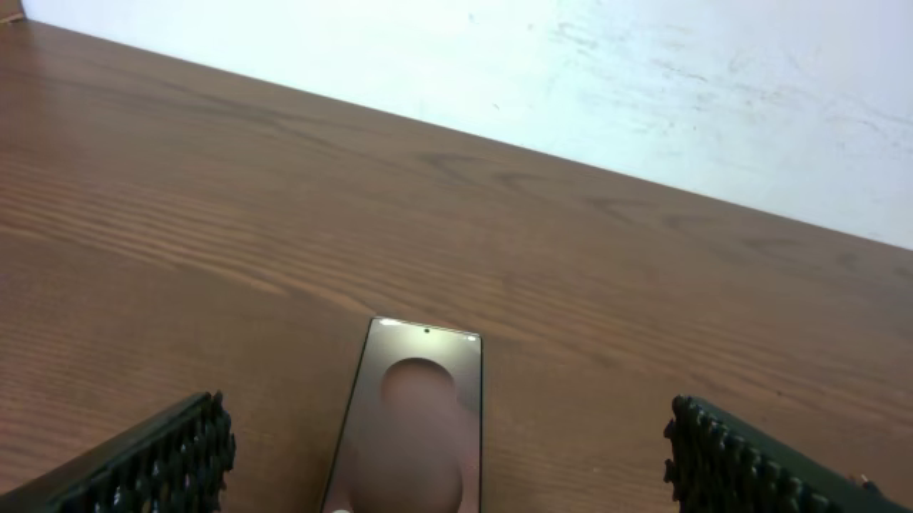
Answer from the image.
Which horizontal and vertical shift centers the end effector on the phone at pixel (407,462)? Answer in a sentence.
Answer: Move 1.1in left and 5.4in down to align with the phone.
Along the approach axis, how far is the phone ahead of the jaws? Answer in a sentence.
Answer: The phone is 4.1in ahead.
